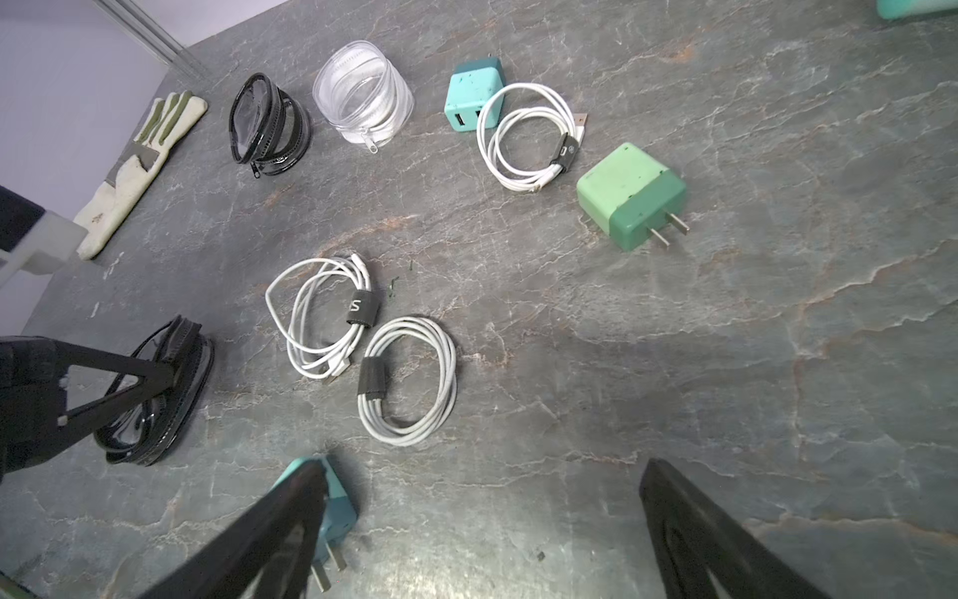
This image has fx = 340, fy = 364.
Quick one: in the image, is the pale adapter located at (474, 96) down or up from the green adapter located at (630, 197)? up
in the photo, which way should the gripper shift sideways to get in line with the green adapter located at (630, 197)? right
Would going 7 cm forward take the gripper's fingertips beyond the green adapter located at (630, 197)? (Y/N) N
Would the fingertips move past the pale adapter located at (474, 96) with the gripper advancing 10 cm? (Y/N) N
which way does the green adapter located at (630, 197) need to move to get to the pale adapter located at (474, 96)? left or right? left
